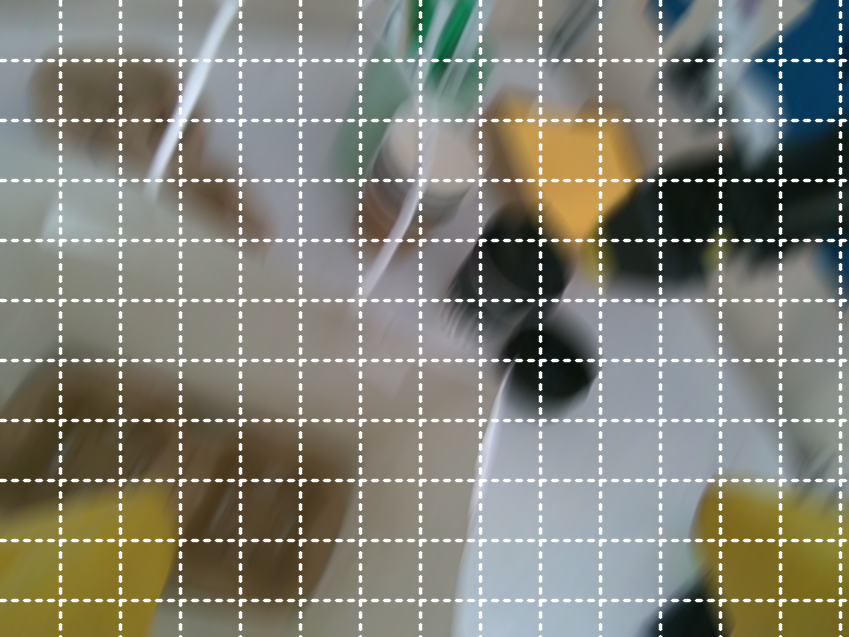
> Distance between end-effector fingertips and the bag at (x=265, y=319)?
15.5 cm from the fingertips.
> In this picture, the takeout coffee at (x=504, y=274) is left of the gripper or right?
The answer is right.
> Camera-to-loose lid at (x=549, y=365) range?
50.3 cm from the camera.
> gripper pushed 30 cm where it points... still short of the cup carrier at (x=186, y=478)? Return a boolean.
False
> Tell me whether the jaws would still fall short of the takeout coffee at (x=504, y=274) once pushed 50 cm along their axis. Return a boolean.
False
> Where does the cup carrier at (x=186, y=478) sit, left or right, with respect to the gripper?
Left, as far as I can tell.
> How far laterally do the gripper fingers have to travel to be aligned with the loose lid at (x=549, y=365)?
About 11.6 cm to the right, I think.
